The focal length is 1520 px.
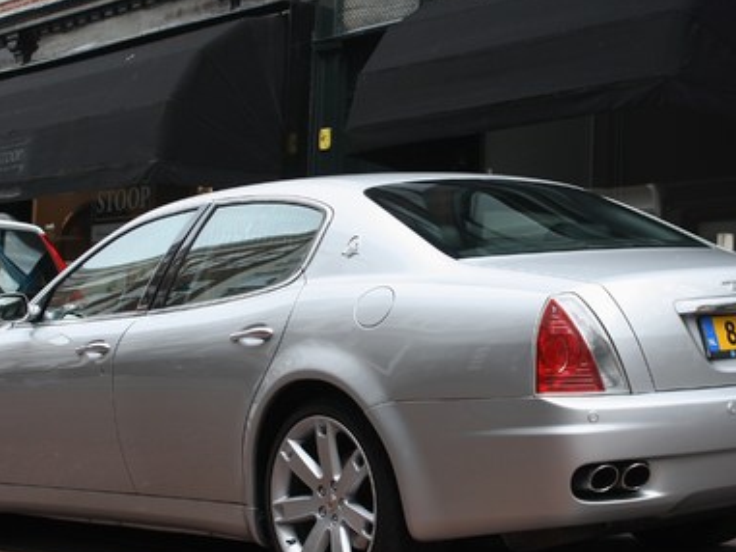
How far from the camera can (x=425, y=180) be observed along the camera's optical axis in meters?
5.66

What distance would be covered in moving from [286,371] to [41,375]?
5.32ft

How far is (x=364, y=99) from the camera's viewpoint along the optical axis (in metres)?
10.7

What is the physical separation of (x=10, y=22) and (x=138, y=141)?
188 inches

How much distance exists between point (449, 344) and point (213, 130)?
815 cm

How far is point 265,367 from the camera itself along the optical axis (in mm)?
5258

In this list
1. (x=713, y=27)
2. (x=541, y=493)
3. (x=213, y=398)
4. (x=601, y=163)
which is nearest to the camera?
(x=541, y=493)

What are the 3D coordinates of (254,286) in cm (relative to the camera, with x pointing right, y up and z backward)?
(-42, -4, -555)

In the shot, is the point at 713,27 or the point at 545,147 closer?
the point at 713,27

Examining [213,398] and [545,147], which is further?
[545,147]

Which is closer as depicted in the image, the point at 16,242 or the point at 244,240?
the point at 244,240

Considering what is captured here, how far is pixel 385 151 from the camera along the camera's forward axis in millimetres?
11558

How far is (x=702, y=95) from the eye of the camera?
851 centimetres

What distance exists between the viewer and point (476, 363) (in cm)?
462

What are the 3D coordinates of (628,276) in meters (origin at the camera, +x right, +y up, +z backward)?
(0.80, 0.00, -4.68)

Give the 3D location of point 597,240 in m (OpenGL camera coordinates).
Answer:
(0.80, 0.13, -5.31)

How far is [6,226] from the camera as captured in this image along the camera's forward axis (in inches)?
369

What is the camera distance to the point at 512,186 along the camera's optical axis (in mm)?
5782

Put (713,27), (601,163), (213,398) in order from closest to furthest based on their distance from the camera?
(213,398) → (713,27) → (601,163)

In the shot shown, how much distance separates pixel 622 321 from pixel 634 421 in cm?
31

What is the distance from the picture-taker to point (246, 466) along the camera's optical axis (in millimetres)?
5322

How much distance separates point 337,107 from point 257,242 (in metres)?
6.82

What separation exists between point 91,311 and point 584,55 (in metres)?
4.09
